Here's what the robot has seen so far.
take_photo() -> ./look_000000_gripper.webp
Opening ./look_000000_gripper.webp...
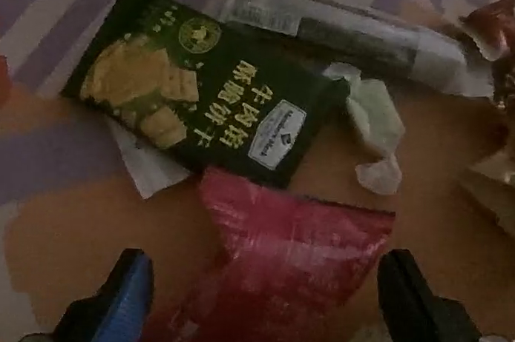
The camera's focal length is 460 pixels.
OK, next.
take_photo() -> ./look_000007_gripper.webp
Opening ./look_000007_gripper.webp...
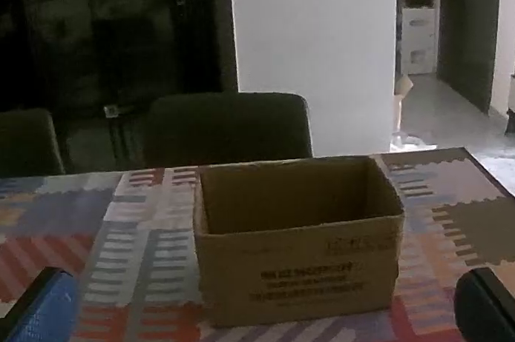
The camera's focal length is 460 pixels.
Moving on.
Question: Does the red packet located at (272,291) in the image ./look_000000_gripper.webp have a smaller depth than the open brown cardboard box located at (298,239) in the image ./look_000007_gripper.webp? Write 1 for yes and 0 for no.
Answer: 1

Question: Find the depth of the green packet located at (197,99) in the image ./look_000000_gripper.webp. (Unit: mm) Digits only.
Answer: 139

